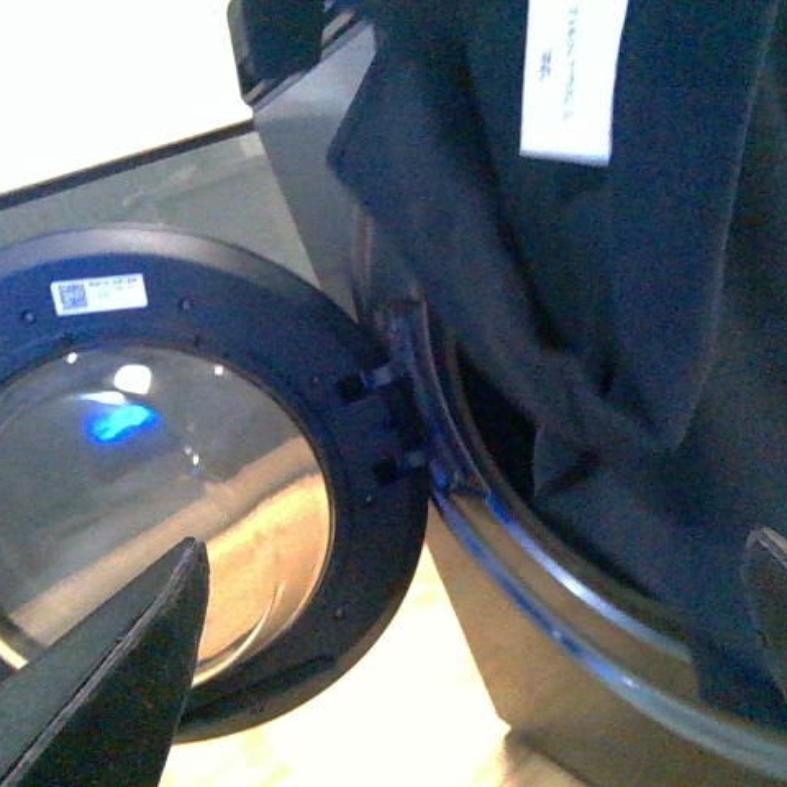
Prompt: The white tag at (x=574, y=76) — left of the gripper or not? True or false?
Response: false

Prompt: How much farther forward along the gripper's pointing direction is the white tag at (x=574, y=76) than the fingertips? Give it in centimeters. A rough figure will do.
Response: 11cm

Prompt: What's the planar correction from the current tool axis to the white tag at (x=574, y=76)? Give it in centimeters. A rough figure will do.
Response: right by 3cm and up by 6cm

